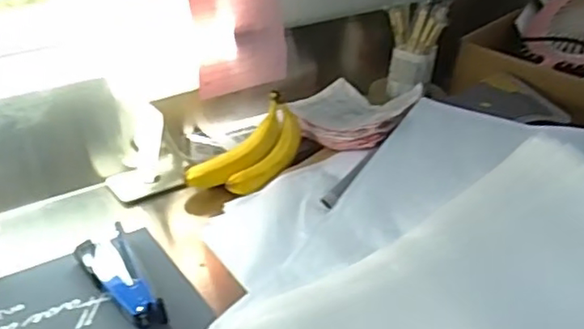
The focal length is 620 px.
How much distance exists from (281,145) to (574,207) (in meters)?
0.387

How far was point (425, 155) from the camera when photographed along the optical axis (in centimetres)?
80.0

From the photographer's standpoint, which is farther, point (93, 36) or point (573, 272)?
point (93, 36)

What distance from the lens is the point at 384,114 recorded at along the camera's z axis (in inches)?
34.49

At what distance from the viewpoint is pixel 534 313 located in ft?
1.965

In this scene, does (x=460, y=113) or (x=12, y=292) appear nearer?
(x=12, y=292)

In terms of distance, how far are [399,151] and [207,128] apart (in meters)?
0.291

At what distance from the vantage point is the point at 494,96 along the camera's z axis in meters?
0.963

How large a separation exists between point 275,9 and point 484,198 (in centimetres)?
40.2

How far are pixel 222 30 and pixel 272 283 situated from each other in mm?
351

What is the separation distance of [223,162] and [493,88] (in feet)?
1.385

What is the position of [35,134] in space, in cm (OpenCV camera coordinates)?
(-38.3, -4.5, 90.8)

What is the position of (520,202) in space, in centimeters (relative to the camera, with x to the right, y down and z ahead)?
(22.9, 3.9, 65.4)

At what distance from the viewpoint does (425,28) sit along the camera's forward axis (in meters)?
1.011

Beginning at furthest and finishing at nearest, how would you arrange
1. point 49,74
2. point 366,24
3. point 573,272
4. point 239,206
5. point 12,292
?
point 366,24
point 239,206
point 49,74
point 12,292
point 573,272

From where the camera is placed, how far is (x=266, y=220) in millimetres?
800

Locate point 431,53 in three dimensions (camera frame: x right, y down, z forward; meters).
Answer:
(0.217, -0.172, 1.020)

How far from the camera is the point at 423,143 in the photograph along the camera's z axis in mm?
814

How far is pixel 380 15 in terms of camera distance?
1056mm

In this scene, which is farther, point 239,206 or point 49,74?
point 239,206

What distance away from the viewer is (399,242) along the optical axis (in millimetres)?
693

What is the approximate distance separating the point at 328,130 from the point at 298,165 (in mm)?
67

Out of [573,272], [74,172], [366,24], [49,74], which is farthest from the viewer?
[366,24]
